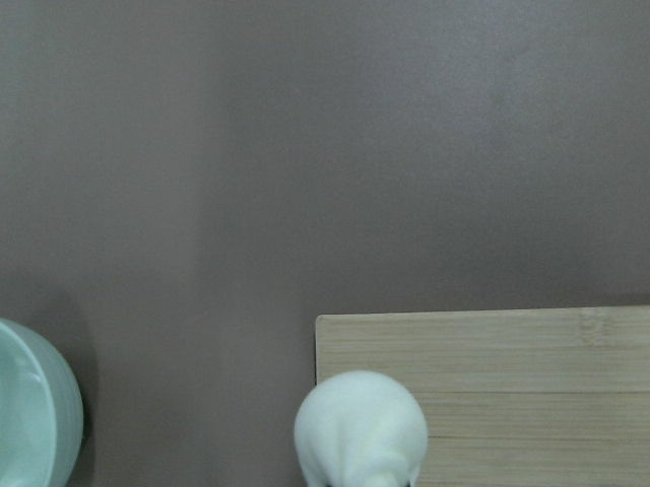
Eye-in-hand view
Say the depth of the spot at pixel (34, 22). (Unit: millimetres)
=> Roughly 350 millimetres.
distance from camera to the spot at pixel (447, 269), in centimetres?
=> Approximately 27.4 centimetres.
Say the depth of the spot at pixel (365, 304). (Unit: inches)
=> Approximately 11.0 inches.
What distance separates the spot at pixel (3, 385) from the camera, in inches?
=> The spot at pixel (3, 385) sits about 11.9 inches away.
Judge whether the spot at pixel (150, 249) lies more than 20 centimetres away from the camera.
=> Yep.
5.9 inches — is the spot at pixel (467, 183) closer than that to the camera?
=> Nope.
